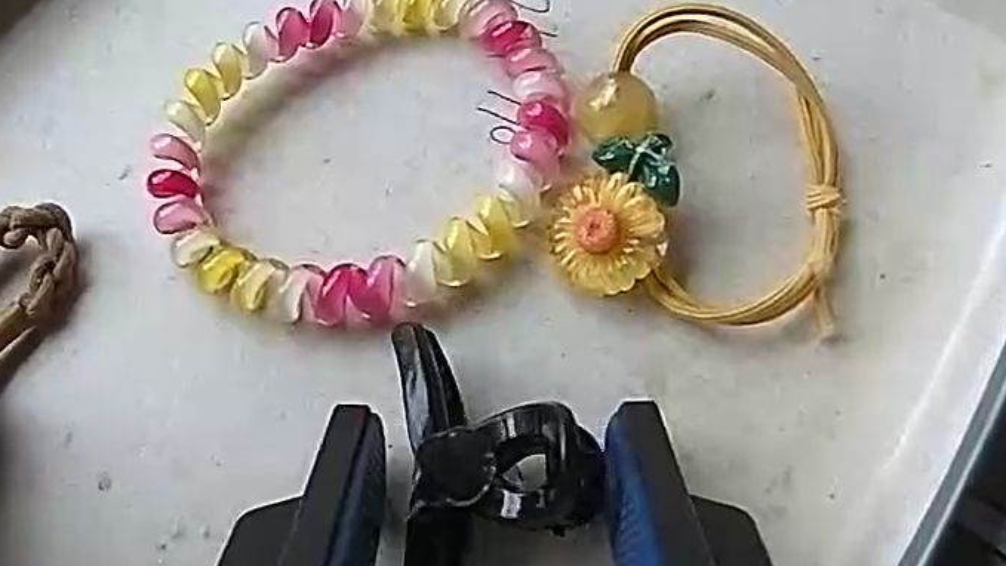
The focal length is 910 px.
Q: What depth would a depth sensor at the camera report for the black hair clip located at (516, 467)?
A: I'd say 112mm.
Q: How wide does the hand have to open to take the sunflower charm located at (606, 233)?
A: Close to 19mm.
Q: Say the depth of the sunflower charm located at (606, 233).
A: Looks like 136mm.
